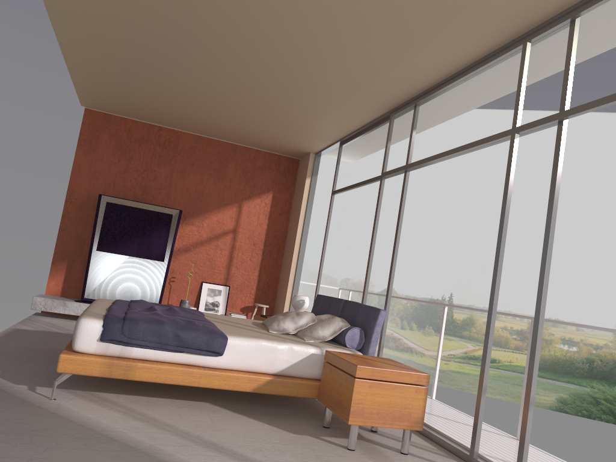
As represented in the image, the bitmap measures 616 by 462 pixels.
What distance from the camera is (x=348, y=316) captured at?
16.6ft

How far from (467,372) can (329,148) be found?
1795 centimetres

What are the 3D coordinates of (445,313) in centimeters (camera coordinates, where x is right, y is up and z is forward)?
(147, -89, 571)

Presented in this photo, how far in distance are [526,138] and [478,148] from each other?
21342 mm

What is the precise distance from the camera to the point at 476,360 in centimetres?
2305

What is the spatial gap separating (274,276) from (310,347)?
4.76 meters

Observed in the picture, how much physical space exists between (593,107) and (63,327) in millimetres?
6332

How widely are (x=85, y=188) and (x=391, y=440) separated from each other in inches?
242

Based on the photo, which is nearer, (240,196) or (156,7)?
(156,7)

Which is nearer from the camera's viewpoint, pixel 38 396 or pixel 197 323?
pixel 38 396

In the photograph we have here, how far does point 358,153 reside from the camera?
27.0 ft

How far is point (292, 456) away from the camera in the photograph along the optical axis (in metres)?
3.23

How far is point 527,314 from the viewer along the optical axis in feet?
74.2

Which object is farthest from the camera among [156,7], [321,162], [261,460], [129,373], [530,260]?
[321,162]

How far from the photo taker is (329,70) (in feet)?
17.3

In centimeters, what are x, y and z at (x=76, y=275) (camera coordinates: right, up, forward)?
(-348, -67, 801)

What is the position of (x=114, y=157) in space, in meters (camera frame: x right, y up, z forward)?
(-2.99, 1.13, 8.25)

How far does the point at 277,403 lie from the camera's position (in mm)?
4572

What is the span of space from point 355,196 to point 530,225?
8.10 meters

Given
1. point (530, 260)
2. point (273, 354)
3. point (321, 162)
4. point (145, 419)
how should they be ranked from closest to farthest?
point (145, 419) → point (273, 354) → point (530, 260) → point (321, 162)

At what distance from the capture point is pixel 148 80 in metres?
6.46

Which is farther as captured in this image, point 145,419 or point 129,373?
point 129,373

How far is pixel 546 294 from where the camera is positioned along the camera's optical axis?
3.41 meters
